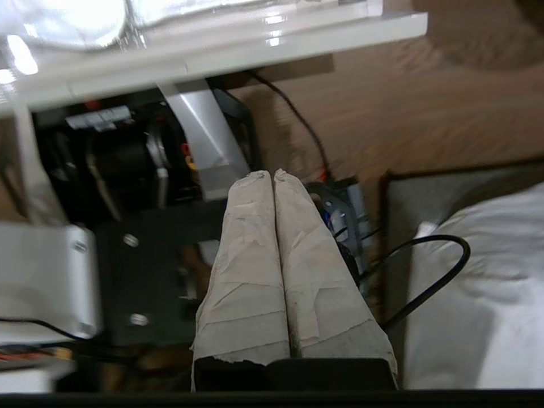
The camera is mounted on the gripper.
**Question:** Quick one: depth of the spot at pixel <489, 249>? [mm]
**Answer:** About 646 mm.

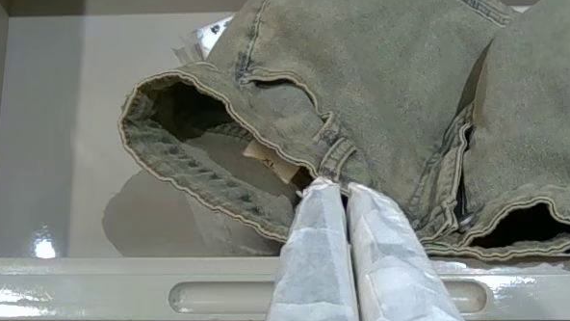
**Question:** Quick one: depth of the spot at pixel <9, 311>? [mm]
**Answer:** About 306 mm.

